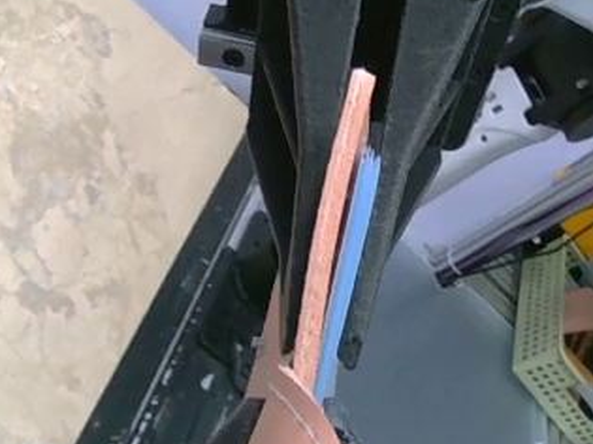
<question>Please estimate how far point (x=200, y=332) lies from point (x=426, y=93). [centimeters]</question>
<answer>Estimated: 55.1 centimeters.</answer>
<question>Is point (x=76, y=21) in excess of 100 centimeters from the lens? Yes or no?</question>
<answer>no</answer>
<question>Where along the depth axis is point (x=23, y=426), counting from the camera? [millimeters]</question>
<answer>Roughly 517 millimeters.</answer>
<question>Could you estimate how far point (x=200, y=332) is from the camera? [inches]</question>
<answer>26.3 inches from the camera.</answer>
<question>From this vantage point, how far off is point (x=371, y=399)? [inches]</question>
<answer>It's roughly 30.7 inches from the lens.</answer>
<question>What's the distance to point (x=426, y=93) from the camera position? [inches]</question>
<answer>Maybe 5.7 inches.</answer>
